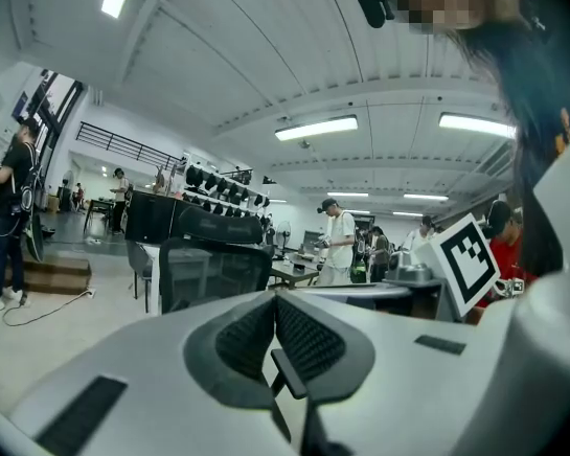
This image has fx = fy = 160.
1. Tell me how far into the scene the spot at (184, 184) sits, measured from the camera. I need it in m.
1.87 meters.
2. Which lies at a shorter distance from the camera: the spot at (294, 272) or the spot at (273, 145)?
The spot at (294, 272).
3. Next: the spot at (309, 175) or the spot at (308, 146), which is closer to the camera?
The spot at (308, 146).
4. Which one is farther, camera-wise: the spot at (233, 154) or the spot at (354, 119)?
The spot at (233, 154).
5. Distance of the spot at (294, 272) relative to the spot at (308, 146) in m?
1.86 meters.
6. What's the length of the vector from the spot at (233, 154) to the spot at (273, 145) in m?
0.90 meters.
